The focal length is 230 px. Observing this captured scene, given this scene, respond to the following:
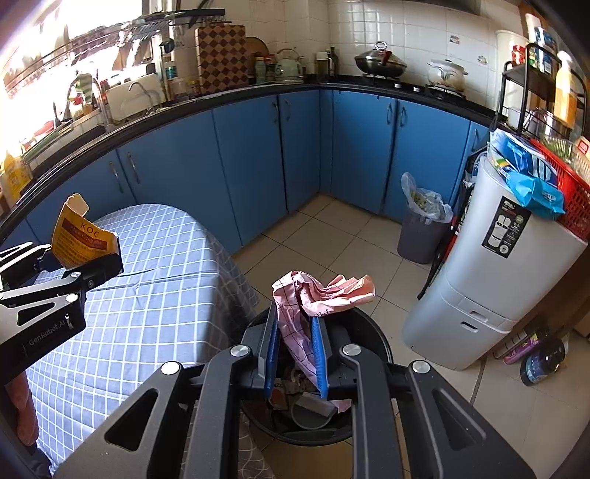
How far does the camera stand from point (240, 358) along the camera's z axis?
0.072 meters

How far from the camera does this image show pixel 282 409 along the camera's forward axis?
39.8cm

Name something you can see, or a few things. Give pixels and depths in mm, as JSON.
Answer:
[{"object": "black bin", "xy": [372, 331], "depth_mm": 306}, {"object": "pink checked paper", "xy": [320, 294], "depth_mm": 111}]

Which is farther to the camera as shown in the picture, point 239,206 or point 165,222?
point 239,206

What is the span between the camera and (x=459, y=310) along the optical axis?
0.525 m

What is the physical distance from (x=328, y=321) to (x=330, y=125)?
4.404 ft

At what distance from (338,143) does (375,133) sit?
0.256 meters

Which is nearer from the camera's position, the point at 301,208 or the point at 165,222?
the point at 165,222

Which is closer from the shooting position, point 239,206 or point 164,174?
point 164,174

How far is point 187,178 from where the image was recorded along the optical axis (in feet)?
2.449

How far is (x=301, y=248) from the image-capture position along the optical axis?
1.205m

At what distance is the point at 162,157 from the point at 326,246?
900 mm

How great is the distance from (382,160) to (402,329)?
875 millimetres

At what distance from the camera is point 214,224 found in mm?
954

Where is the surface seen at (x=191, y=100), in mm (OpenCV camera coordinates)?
(-414, -598, 690)

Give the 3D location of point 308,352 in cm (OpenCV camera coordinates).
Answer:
(0.7, 5.1, 10.5)

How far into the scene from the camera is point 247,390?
0.062 meters

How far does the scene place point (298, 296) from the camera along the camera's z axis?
0.112m
